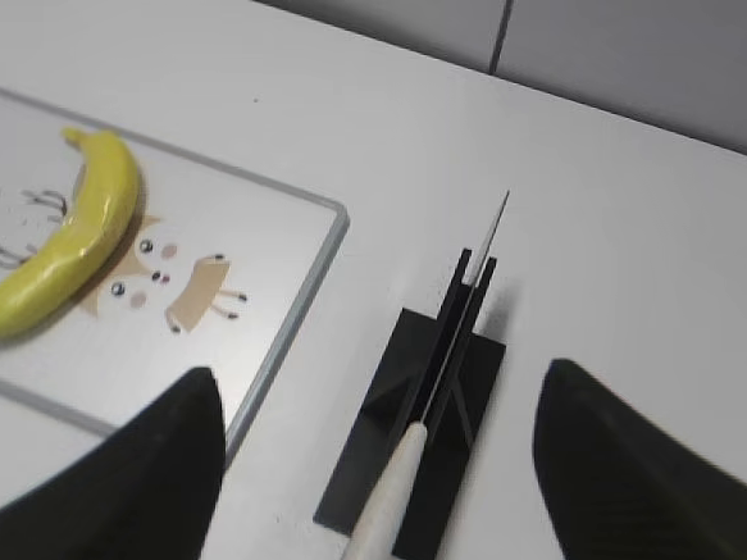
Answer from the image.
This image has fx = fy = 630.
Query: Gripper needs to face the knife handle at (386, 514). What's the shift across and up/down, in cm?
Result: Roughly 0.3 cm to the right and 12.3 cm down.
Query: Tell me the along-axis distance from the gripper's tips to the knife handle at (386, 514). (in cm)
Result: Still 9.9 cm.
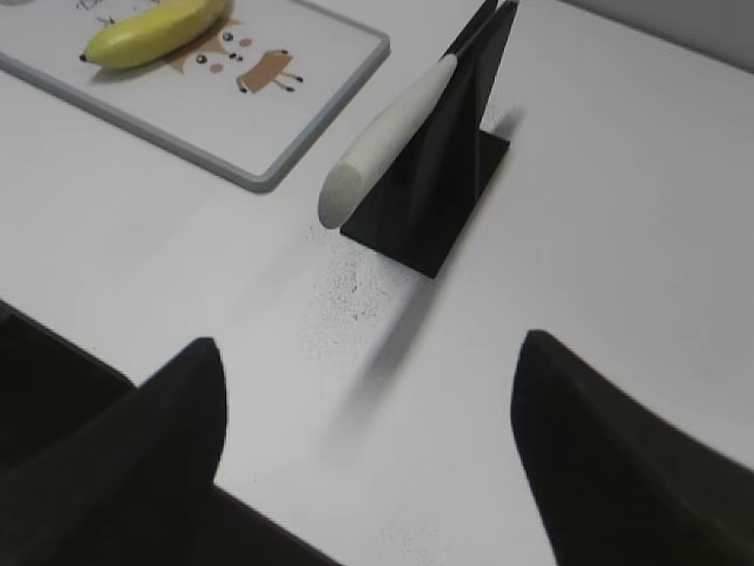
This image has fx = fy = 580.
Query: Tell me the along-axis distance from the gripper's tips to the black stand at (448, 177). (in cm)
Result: Still 32.1 cm.
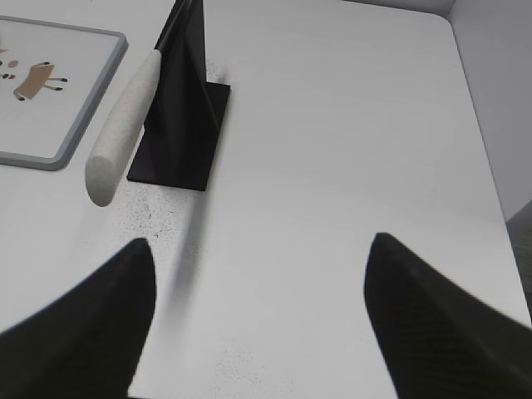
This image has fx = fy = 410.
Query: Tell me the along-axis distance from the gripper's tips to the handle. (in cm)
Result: Still 15.1 cm.
